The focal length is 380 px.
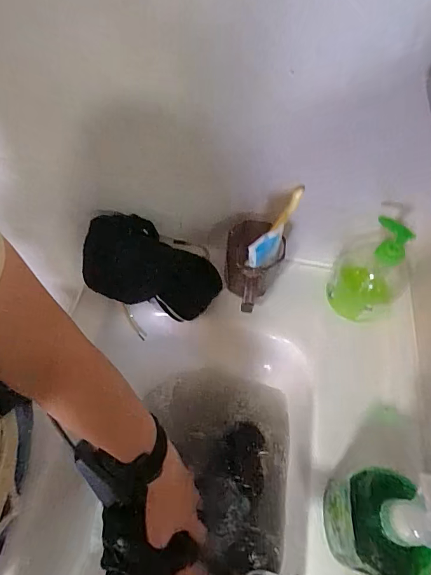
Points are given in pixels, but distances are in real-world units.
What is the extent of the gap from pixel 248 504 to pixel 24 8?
0.613 meters

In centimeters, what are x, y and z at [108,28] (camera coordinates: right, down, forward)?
(-9.3, -22.6, 30.2)

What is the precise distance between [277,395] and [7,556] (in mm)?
372

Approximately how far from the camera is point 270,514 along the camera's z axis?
518mm

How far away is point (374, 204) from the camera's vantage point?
0.492 meters

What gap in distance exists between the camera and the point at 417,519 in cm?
32.2

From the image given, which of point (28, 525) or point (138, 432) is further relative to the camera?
point (28, 525)

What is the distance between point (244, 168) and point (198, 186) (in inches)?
2.82

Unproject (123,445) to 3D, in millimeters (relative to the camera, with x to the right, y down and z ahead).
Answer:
(-92, 151, 379)

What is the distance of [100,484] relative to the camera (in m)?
0.413

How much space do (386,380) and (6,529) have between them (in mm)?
473

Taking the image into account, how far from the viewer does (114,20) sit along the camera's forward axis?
289 mm

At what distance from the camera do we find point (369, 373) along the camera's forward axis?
547 mm

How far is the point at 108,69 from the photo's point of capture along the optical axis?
359mm

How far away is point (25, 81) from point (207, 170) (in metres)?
0.244

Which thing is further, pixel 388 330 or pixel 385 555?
pixel 388 330

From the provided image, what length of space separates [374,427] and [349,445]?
3.9 centimetres

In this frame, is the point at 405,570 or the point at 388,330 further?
the point at 388,330

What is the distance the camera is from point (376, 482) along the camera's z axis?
1.258 ft

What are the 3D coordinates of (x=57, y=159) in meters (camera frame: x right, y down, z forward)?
(-0.222, -0.181, 0.497)

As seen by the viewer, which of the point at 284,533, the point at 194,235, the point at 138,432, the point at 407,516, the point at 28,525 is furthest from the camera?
the point at 194,235

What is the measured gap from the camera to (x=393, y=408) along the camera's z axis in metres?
0.522

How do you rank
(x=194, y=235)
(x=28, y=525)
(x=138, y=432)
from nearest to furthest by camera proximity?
(x=138, y=432), (x=28, y=525), (x=194, y=235)
